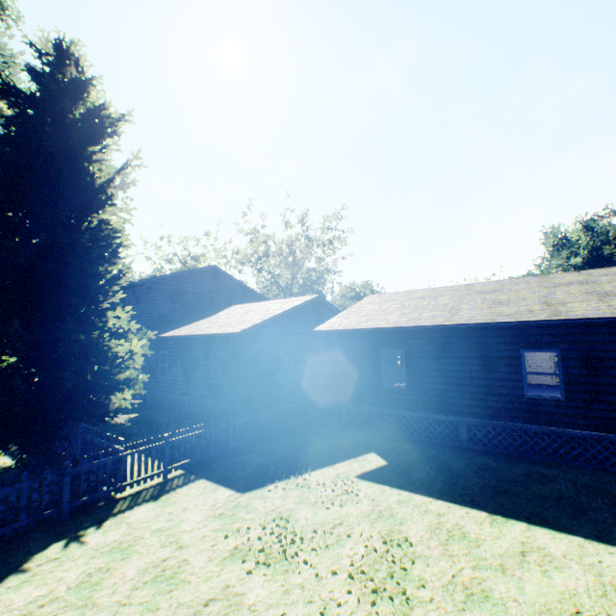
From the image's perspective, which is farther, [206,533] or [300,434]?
[300,434]

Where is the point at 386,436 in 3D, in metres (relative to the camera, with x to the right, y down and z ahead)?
(3.26, 5.34, 12.79)

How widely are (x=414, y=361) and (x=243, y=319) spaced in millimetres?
8673

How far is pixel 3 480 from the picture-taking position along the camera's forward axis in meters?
6.59

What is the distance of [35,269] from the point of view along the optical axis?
9.45m

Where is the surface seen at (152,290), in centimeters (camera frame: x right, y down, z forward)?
(-1064, -122, 2108)

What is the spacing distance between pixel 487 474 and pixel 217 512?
763 cm

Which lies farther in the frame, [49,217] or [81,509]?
[49,217]

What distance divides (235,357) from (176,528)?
868cm

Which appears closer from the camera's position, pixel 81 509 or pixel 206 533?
pixel 206 533

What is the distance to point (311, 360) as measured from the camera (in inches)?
722

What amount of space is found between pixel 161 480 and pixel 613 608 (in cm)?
1009

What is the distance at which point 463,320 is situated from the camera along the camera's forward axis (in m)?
10.7

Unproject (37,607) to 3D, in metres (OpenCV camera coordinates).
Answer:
(-4.26, 4.72, 4.85)

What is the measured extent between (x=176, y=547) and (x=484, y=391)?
10317mm

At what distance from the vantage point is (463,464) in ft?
32.2

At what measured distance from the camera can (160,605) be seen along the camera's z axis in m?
4.82

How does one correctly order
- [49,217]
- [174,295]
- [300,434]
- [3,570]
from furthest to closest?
[174,295] > [300,434] > [49,217] > [3,570]

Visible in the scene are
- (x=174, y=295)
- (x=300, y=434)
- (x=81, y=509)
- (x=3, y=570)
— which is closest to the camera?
(x=3, y=570)

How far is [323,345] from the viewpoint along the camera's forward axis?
19.6 meters

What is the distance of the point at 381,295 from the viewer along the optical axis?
18.2 m

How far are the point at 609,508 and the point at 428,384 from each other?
18.7 ft

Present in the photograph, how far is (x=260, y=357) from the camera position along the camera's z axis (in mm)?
14961
